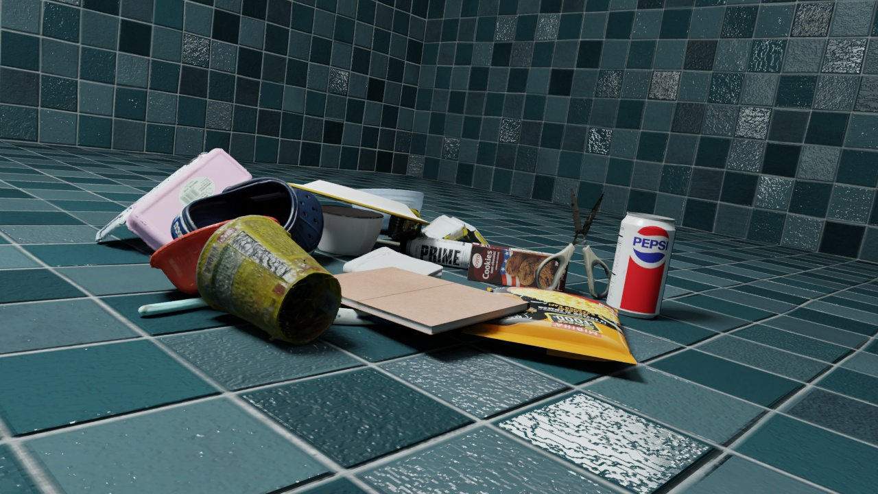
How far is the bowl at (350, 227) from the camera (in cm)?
99.9
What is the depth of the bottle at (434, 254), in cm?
100.2
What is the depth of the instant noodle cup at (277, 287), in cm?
56.5
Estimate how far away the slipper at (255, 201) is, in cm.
79.0
